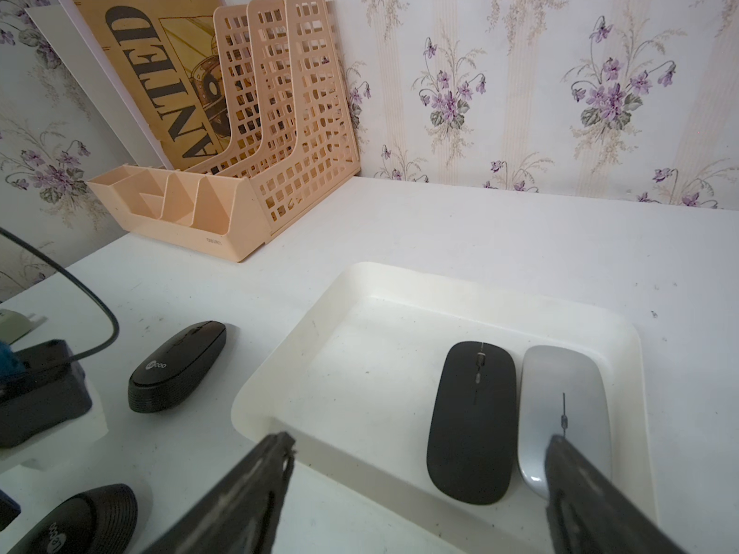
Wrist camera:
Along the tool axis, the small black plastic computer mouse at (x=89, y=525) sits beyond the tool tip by 4.6 centimeters.
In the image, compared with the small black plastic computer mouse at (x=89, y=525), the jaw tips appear higher.
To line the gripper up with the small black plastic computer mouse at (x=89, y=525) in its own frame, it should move 20.2 centimeters to the left and 13.4 centimeters down.
